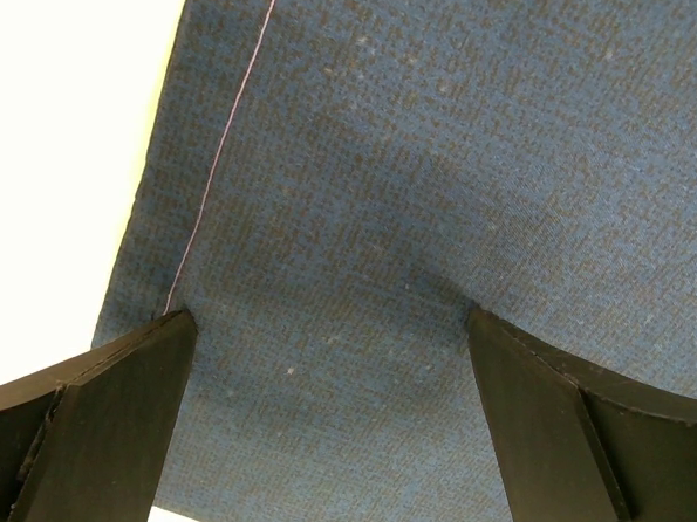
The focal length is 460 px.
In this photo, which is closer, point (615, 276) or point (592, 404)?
point (592, 404)

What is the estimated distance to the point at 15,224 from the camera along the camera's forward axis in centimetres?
13.8

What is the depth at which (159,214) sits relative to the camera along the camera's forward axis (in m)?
0.13

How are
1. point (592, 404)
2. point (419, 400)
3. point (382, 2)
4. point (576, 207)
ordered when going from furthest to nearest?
point (419, 400)
point (576, 207)
point (382, 2)
point (592, 404)

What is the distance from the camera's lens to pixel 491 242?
13.8 centimetres

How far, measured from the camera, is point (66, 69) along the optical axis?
0.12 m

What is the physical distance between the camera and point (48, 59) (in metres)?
0.12

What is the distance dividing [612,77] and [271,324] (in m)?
0.12

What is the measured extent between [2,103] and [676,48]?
6.98 inches

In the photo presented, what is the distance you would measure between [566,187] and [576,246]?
0.02m

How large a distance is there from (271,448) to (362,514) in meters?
0.05

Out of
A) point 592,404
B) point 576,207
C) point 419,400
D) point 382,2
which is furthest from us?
point 419,400

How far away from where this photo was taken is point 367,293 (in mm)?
145

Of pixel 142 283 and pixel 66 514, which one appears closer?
pixel 66 514

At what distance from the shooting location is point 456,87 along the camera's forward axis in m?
0.12

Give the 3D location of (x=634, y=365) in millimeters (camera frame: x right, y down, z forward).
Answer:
(98, 36, 155)

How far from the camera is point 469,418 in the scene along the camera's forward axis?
16.5 cm

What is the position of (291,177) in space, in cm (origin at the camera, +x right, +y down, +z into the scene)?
(-1.6, -2.4, 13.1)

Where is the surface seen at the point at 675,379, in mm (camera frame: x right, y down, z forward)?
(113, 41, 157)

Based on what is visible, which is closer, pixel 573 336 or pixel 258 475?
pixel 573 336

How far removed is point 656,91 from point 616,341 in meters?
0.08

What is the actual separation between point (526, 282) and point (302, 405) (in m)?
0.09

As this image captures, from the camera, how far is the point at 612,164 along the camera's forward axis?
0.419 ft
